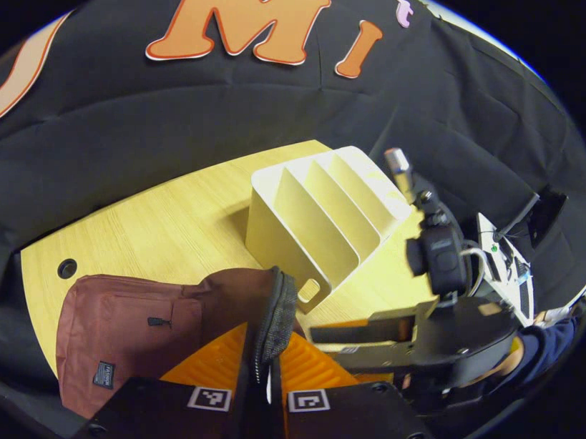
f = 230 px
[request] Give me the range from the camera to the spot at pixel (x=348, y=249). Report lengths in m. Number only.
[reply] 0.374
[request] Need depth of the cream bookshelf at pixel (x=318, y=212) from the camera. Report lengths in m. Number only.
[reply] 0.397
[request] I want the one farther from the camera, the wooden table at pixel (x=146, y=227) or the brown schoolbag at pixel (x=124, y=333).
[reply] wooden table
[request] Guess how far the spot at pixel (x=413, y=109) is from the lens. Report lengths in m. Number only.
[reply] 0.908
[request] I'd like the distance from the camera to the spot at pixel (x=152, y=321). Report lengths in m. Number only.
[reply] 0.252
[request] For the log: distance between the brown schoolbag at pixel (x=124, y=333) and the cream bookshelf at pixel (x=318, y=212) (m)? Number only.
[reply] 0.384
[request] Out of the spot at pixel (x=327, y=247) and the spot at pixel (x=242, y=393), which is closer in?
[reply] spot at pixel (x=242, y=393)
